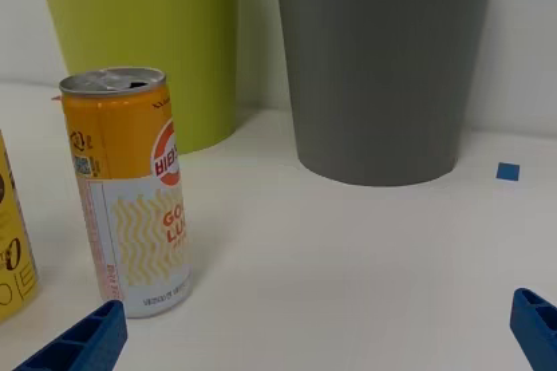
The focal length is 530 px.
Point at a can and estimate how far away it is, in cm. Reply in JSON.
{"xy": [129, 190], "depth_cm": 26.6}
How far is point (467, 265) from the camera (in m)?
0.349
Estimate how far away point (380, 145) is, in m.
0.440
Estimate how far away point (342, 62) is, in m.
0.417
